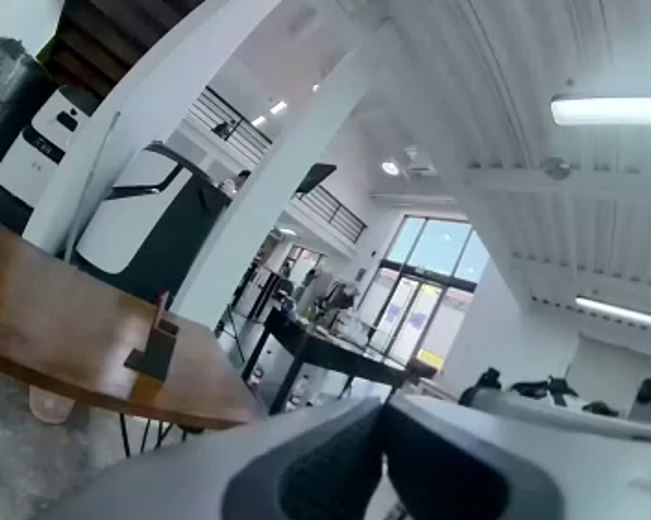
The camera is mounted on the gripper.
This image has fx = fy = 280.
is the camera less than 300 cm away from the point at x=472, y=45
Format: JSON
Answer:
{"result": true}
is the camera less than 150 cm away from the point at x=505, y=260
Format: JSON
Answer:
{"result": false}
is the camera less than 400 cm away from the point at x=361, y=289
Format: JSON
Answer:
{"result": false}
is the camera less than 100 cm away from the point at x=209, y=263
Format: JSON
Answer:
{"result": false}
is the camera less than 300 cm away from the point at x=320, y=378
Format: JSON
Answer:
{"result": true}
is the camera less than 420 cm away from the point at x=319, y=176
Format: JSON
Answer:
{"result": true}
